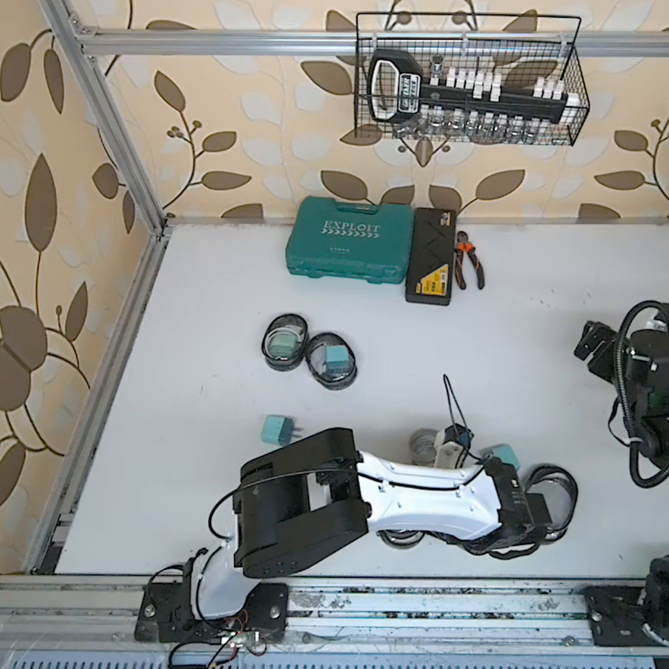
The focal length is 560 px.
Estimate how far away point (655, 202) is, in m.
1.231
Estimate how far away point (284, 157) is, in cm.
113.8
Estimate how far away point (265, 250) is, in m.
1.197
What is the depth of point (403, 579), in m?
0.786
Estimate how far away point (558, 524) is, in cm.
80.8
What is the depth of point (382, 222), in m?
1.179
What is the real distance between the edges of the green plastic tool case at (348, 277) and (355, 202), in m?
0.196
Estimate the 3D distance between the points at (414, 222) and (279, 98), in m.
0.372
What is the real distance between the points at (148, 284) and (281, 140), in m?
0.402
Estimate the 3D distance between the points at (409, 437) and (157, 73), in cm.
77.8
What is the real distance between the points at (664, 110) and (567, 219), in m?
0.303
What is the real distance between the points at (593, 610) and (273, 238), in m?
0.880
